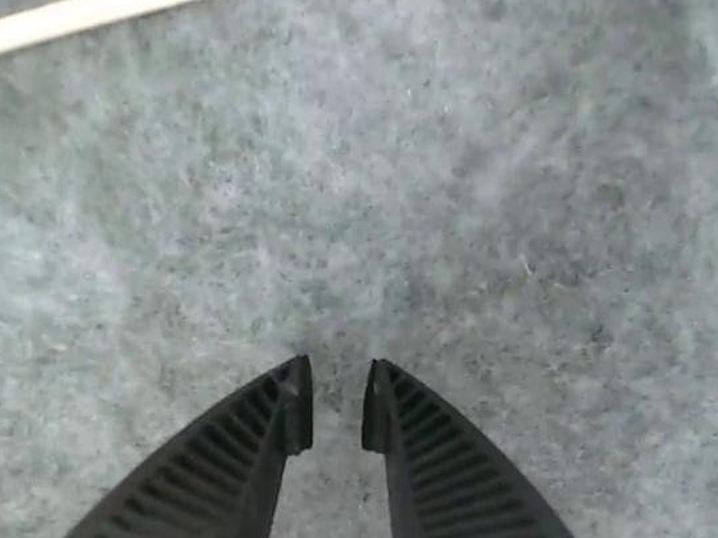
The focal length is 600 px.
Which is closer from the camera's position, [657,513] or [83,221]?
[83,221]

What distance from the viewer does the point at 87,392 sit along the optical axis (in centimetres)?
12.7

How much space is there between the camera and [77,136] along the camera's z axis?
12.3cm

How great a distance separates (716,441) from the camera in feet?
0.480

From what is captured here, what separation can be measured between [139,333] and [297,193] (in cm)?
4.5

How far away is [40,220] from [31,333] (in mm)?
24

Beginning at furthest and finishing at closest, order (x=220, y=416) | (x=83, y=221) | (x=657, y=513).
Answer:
(x=657, y=513) > (x=83, y=221) > (x=220, y=416)

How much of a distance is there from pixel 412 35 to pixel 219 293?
69 mm

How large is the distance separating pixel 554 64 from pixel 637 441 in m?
0.090

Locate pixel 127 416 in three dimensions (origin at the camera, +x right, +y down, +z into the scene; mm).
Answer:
(-50, 32, 128)

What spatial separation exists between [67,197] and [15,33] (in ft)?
0.109

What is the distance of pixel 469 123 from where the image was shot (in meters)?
0.134

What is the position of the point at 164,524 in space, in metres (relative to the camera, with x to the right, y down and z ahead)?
(-0.027, 0.035, 0.082)

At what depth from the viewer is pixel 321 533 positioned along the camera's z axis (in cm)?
13.2

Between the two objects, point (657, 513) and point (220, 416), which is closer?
point (220, 416)

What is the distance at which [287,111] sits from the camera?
5.08 inches

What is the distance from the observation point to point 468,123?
13.4 centimetres

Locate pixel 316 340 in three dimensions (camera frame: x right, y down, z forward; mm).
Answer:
(-9, 16, 132)

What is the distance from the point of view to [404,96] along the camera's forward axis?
0.132 metres

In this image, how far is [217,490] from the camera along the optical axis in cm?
8.9

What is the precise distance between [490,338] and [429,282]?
0.064ft

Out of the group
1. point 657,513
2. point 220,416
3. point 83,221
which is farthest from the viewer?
point 657,513
